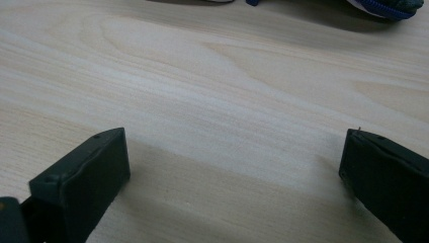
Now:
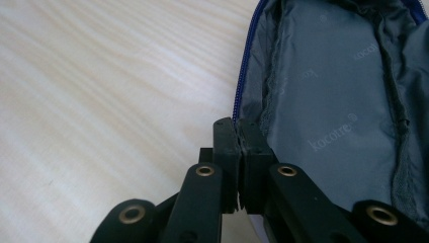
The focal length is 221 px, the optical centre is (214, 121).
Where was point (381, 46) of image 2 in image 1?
out of view
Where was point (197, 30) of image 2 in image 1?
out of view
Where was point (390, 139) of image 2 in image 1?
out of view
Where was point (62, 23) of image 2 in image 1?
out of view
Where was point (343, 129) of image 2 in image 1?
out of view
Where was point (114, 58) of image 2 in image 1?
out of view
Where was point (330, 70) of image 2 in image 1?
out of view
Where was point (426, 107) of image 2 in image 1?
out of view
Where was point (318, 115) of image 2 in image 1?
out of view
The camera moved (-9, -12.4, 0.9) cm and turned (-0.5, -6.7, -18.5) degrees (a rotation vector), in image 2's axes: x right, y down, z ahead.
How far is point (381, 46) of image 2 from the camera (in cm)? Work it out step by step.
Match in image 1: out of view, so can't triangulate
Depth by eye ≈ 19.6 cm
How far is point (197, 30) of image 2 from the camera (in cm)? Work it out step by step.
Match in image 1: out of view, so can't triangulate
Depth by eye ≈ 20.6 cm
